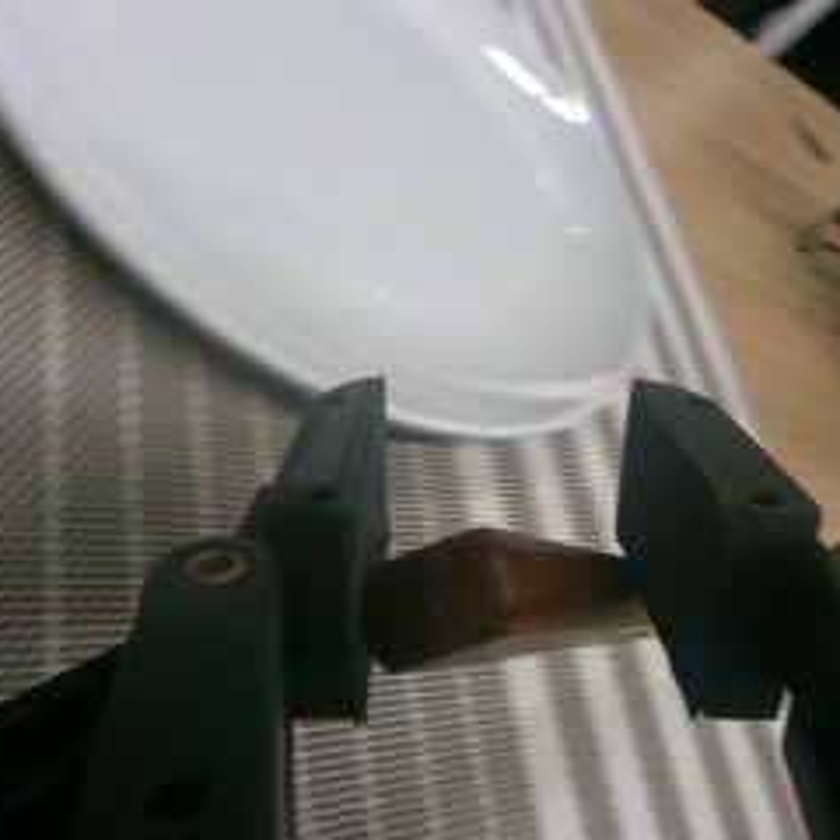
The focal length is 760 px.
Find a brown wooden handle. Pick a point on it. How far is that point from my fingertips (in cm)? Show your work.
Where the fingertips would meet: at (502, 471), depth ~ 11.4 cm
Brown wooden handle: at (484, 596), depth ~ 8.0 cm
Forward = object depth - fingertip depth = 8.0 - 11.4 = -3.4 cm
Right of the fingertips ~ -0.5 cm
Down from the fingertips ~ 1.1 cm
Total distance = sqrt(forward**2 + right**2 + down**2) = sqrt((-3.4)**2 + (-0.5)**2 + 1.1**2) = 3.6 cm
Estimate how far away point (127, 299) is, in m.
0.149
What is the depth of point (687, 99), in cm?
41.7
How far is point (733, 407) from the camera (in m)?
0.280
